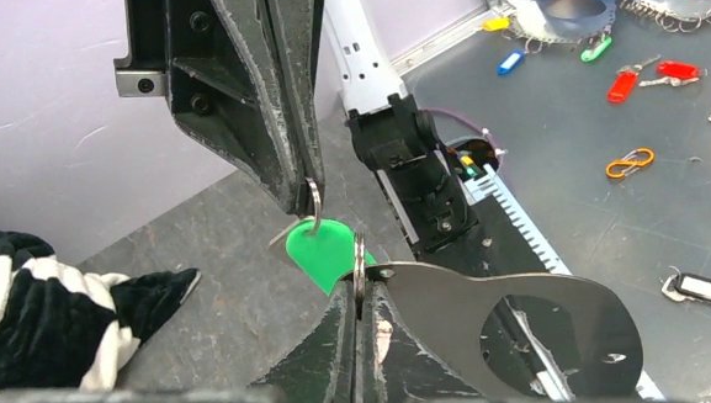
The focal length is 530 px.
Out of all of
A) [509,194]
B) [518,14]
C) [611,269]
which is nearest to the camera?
[611,269]

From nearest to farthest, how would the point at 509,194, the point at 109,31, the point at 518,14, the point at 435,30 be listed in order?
the point at 509,194 → the point at 109,31 → the point at 518,14 → the point at 435,30

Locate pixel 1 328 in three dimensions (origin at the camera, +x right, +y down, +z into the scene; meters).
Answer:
(-0.407, 0.146, 0.610)

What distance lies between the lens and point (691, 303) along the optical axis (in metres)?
0.448

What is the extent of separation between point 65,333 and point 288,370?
65.3cm

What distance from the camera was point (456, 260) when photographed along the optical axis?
1.925 feet

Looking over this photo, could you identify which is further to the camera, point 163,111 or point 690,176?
point 163,111

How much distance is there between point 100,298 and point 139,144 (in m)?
0.288

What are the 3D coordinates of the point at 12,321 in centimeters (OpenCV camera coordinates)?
(-39.8, 13.9, 61.6)

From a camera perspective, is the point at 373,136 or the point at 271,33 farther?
the point at 373,136

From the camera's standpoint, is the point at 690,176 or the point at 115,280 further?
the point at 115,280

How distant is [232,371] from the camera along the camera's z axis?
629 mm

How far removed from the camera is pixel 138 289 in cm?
75.2

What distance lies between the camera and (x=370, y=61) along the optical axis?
21.65 inches

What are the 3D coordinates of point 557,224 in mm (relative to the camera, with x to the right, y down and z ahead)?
(215, 25, 561)

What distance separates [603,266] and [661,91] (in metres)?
0.246

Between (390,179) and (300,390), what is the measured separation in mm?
559

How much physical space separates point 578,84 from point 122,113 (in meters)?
0.668

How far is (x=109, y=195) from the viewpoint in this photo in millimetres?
920

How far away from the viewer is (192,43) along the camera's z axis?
0.640 feet

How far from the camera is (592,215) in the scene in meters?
0.549

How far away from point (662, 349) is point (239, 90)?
0.423 metres

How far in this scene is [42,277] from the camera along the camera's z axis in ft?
2.222
